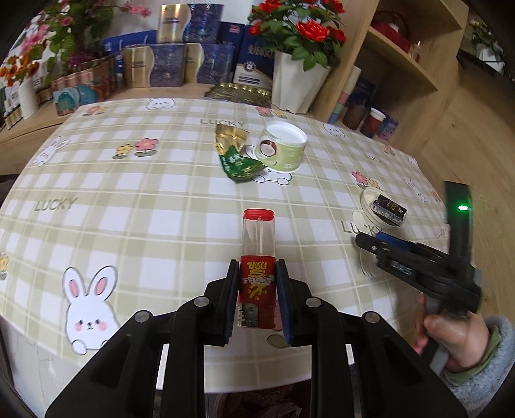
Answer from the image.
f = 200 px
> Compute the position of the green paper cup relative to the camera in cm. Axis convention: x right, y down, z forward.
(3.7, -10.1, 27.5)
